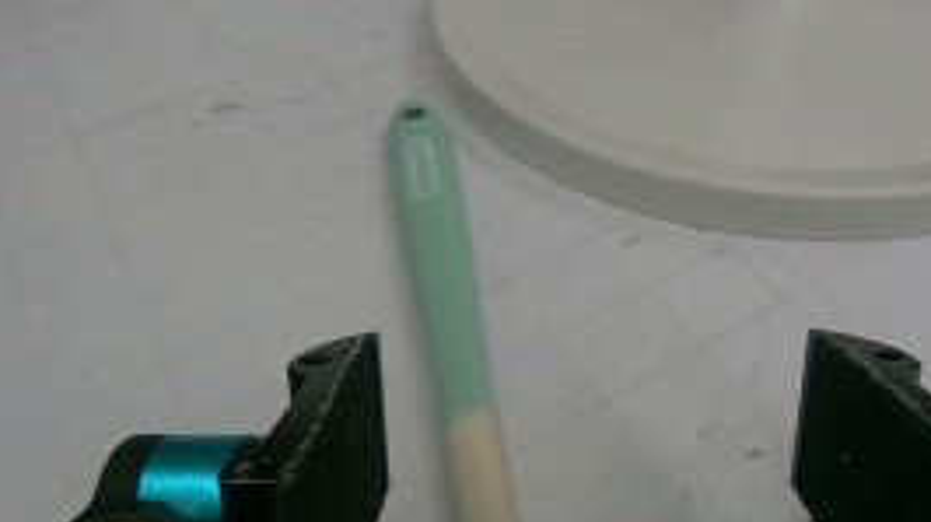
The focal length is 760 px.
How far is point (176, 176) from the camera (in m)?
0.20
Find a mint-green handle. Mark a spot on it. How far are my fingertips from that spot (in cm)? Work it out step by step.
Where the fingertips would meet: at (573, 404), depth ~ 11.2 cm
Mint-green handle: at (425, 166), depth ~ 18.4 cm
Forward = object depth - fingertip depth = 18.4 - 11.2 = 7.2 cm
Right of the fingertips ~ -3.0 cm
Down from the fingertips ~ -5.3 cm
Straight-line distance = sqrt(forward**2 + right**2 + down**2) = sqrt(7.2**2 + (-3.0)**2 + (-5.3)**2) = 9.4 cm
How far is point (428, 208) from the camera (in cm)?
17.6
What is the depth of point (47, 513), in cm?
13.9
